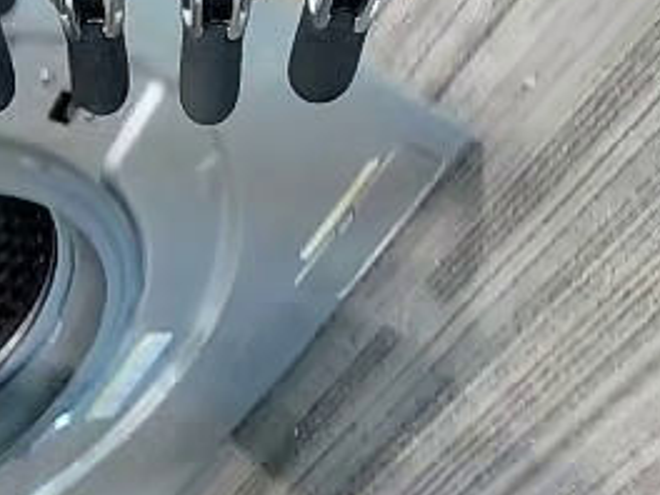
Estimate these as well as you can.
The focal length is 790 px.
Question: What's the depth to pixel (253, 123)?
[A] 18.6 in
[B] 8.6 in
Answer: A

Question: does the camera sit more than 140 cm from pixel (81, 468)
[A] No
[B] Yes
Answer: A

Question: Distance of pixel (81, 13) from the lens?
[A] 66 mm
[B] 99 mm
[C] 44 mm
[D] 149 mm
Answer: D

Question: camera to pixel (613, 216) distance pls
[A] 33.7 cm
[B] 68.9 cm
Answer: B

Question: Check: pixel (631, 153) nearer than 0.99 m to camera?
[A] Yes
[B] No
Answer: A

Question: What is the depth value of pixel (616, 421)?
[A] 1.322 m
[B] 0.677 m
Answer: B

